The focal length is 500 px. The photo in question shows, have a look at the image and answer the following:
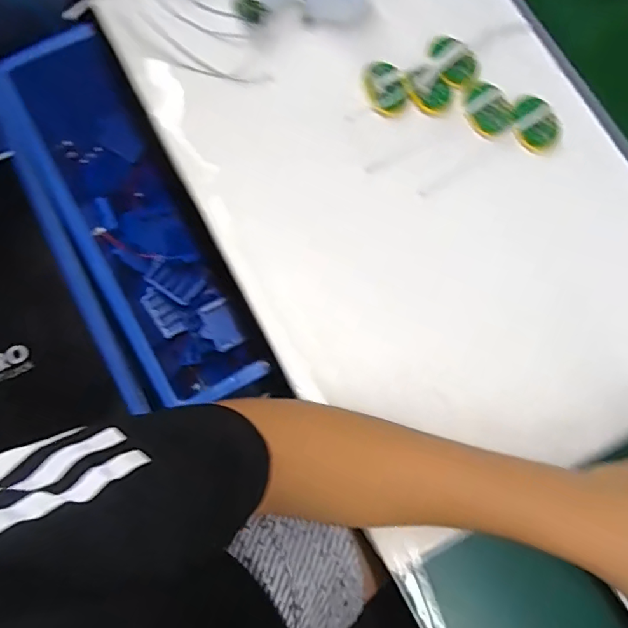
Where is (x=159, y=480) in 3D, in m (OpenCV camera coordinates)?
(-0.084, 0.091, 0.274)

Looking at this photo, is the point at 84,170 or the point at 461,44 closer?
the point at 461,44

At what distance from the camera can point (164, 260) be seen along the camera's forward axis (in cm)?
70.5

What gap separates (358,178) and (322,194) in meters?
0.037

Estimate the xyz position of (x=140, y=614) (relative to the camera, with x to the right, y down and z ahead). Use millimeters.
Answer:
(-80, 139, 232)

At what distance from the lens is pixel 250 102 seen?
470mm

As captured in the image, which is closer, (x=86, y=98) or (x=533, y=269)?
(x=533, y=269)

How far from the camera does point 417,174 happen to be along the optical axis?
46.1 centimetres

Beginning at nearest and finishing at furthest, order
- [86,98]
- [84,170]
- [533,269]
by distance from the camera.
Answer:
[533,269], [86,98], [84,170]

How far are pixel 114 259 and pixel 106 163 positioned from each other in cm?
25.7

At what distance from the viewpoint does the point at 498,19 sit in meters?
0.497

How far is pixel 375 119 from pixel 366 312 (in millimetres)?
180

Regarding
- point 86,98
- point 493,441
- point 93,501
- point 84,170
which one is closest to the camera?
point 93,501

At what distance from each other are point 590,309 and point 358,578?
13.95 inches

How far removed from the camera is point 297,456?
35.0cm

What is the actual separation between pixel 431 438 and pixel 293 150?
27.8cm

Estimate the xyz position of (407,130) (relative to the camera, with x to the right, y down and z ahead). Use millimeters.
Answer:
(87, -170, 465)

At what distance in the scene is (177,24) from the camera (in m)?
0.487

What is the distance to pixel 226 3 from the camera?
486 mm

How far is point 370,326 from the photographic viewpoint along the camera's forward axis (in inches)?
17.18

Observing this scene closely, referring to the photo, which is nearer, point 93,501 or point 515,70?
point 93,501

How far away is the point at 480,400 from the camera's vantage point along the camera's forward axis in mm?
419

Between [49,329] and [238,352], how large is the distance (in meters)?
0.266
